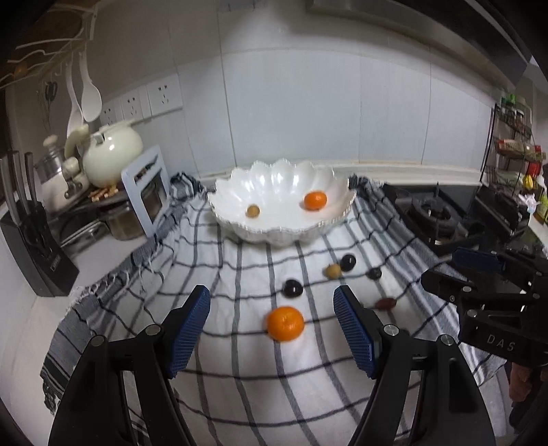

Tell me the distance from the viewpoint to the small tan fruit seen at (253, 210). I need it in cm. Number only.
41.6
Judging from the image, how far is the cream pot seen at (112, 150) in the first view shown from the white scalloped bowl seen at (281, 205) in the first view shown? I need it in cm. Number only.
39.0
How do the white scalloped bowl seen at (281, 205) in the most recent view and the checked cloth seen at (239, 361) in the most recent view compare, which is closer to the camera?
checked cloth
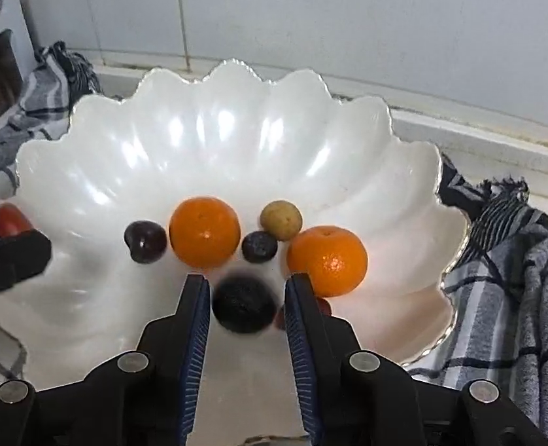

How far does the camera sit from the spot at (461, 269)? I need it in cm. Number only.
25.4
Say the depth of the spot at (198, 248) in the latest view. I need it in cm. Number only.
24.0
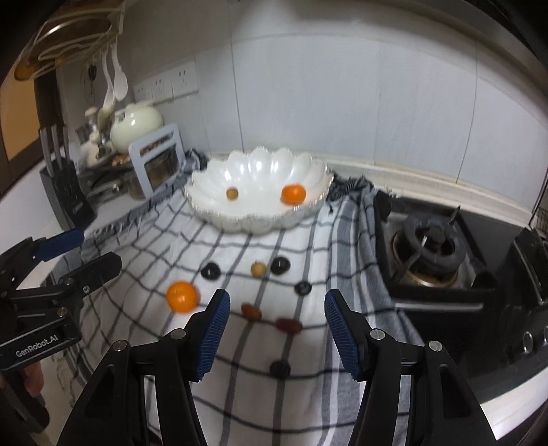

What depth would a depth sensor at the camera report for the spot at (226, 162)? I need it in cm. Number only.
46.9
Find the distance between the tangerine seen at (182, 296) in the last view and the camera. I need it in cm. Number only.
23.9
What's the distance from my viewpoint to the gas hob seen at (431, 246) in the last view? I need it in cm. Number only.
25.6
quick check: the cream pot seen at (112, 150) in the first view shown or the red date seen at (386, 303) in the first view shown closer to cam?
red date
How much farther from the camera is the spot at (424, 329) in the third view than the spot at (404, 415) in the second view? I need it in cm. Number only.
13.5
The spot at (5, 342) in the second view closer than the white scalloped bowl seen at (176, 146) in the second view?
yep
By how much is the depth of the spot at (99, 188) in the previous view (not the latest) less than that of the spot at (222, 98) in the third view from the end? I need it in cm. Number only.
13.5
